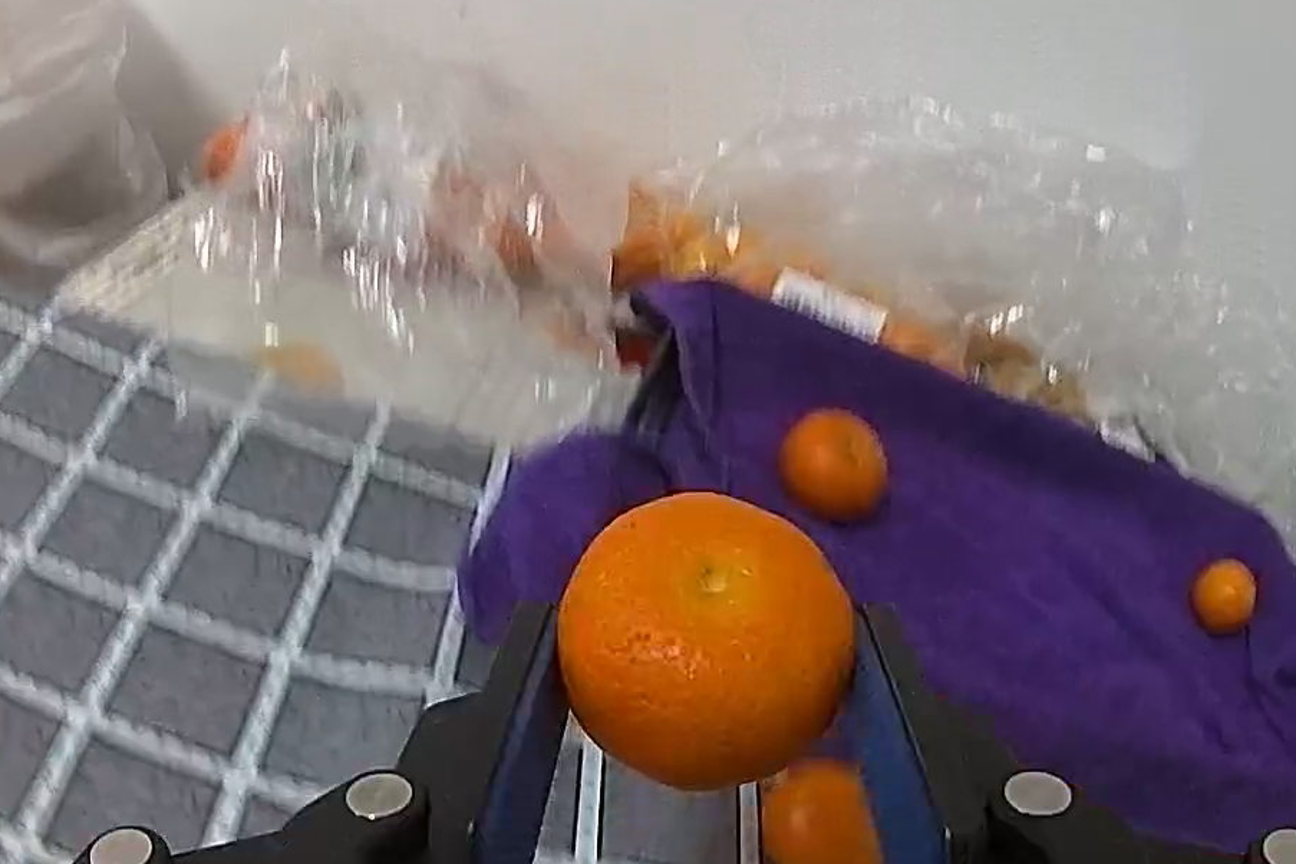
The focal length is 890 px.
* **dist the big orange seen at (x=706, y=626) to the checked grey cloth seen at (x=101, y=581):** 184 mm.
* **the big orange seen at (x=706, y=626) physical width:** 37 mm.
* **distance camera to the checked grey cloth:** 190 mm.
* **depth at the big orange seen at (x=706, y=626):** 101 mm.
